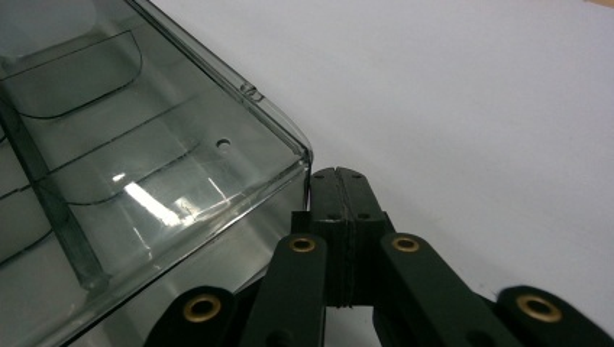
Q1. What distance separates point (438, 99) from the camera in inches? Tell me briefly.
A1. The distance from the camera to point (438, 99) is 6.3 inches.

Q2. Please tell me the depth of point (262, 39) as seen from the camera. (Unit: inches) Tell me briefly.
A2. Point (262, 39) is at a depth of 7.3 inches.

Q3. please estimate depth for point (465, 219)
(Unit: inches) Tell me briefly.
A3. Judging by eye, point (465, 219) is 4.8 inches from the camera.

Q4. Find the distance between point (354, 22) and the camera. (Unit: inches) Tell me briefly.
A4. Point (354, 22) lies at roughly 7.8 inches from the camera.

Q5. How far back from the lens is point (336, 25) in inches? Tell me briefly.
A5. The picture puts point (336, 25) at a depth of 7.7 inches.

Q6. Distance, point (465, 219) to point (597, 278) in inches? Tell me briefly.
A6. The distance of point (465, 219) from point (597, 278) is about 1.8 inches.

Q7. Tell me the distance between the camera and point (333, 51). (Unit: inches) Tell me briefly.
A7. The camera sees point (333, 51) at a depth of 7.1 inches.

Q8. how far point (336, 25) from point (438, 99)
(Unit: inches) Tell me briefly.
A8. The 3D distance between point (336, 25) and point (438, 99) comes to 3.2 inches.

